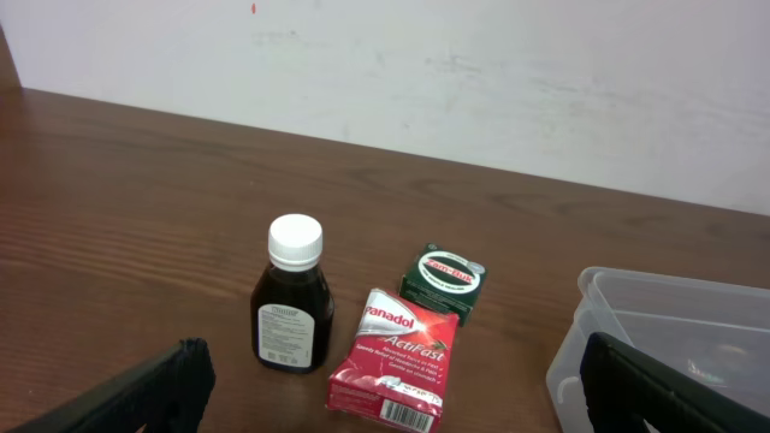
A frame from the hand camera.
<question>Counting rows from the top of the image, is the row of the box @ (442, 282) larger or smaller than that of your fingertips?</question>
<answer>smaller</answer>
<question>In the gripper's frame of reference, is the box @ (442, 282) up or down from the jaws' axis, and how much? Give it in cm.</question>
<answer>12.3 down</answer>
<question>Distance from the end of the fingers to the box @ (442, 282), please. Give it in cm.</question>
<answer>24.1</answer>
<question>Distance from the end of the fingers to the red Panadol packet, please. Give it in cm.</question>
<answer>15.6</answer>
